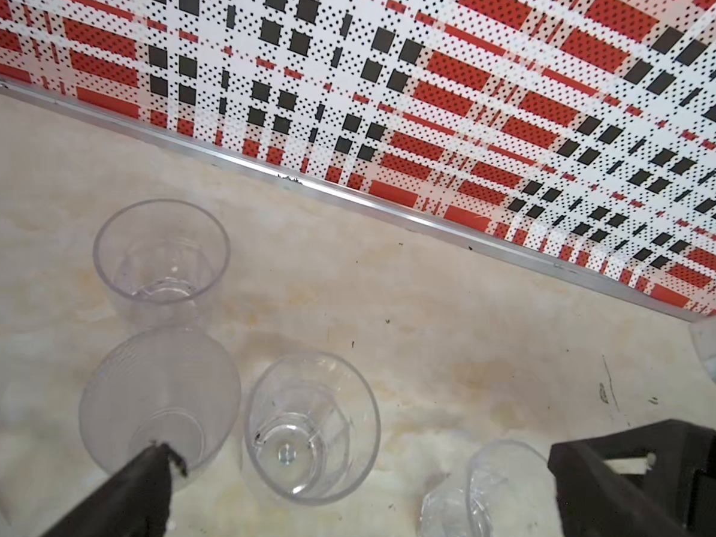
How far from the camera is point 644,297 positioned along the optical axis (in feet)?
2.06

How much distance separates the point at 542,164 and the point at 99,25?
0.52 meters

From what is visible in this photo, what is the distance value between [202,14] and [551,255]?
54.7 centimetres

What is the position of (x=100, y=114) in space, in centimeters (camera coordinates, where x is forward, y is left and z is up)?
(46.2, 29.9, 16.9)

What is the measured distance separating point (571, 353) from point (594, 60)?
1.001 feet

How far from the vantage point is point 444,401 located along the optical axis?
39.3 centimetres

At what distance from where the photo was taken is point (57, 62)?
0.43 metres

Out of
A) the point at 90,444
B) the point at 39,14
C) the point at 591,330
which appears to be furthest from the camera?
the point at 591,330

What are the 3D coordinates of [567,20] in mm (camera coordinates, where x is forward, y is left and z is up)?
(371, -201, 224)

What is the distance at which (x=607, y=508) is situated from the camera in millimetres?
79

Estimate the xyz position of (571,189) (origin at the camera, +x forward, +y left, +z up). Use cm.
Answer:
(53.2, -28.7, 10.1)

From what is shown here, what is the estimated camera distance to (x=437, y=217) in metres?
0.58

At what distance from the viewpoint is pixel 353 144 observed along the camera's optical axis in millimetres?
503

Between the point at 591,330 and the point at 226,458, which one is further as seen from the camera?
the point at 591,330

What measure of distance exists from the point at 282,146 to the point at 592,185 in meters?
0.41

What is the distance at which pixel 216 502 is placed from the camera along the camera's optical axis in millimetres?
290

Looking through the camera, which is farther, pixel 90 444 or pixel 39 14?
pixel 39 14

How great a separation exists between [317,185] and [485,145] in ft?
0.71

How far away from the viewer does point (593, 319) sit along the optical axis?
53.3 centimetres

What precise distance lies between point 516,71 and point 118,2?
0.41 m

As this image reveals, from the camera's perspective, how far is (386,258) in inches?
18.34

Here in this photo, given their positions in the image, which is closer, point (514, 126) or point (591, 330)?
point (514, 126)

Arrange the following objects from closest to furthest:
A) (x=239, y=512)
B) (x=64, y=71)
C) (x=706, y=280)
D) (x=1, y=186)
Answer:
(x=239, y=512) → (x=1, y=186) → (x=64, y=71) → (x=706, y=280)
